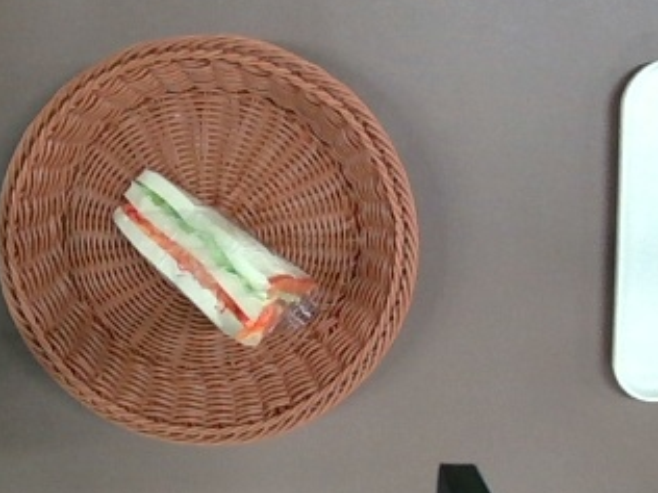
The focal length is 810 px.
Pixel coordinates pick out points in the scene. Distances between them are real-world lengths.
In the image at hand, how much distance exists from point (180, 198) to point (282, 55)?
11.8cm

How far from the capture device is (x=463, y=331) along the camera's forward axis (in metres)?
0.641

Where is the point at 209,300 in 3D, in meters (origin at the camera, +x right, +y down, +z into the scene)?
(-0.075, 0.034, 0.503)

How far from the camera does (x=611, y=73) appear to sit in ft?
1.961

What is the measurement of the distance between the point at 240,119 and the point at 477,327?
24.5cm

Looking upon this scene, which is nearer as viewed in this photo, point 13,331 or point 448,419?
point 13,331

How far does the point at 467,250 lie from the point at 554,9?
0.186 metres

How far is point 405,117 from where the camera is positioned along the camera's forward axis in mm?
596

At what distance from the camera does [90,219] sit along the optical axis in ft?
1.922

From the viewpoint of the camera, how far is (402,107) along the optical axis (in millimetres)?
594

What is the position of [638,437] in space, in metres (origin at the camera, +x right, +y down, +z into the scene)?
(0.247, 0.153, 0.674)

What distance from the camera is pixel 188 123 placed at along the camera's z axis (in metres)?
0.572

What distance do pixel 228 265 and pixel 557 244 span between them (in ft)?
0.871

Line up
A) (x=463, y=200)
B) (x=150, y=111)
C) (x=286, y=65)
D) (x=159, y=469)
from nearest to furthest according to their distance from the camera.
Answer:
(x=286, y=65) → (x=150, y=111) → (x=463, y=200) → (x=159, y=469)

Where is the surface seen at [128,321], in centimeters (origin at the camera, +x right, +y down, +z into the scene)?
(-15.3, 5.7, 60.8)

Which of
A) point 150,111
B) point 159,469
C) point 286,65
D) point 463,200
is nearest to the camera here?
point 286,65

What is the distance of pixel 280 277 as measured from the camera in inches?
20.02

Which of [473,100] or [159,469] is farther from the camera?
[159,469]

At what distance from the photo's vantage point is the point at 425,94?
0.593 metres

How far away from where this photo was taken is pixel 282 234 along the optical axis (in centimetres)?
59.6

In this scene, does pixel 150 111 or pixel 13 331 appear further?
pixel 13 331

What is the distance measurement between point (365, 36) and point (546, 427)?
0.342m

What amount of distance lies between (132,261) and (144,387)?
96 mm
